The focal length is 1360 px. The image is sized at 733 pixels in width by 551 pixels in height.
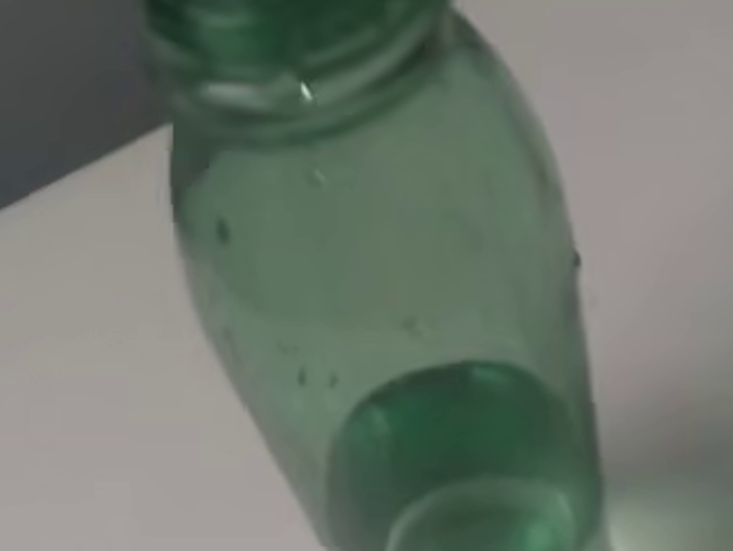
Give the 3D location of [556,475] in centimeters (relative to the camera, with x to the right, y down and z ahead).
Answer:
(3.3, 3.5, 24.2)

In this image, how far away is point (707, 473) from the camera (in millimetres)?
355

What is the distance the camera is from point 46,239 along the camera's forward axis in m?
0.490

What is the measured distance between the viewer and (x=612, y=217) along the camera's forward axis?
0.428 meters

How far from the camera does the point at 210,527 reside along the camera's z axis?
0.382 m

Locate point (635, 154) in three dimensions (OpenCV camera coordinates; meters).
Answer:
(0.085, -0.038, 0.446)

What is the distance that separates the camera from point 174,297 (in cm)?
45.2

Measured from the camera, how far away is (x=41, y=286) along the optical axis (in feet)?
1.551

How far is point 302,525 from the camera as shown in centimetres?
37.6

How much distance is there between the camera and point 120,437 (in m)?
0.415

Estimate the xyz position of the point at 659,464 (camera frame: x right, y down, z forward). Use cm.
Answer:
(7.6, 4.9, 35.9)

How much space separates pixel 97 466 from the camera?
1.339 ft

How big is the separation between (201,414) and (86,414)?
3.9cm
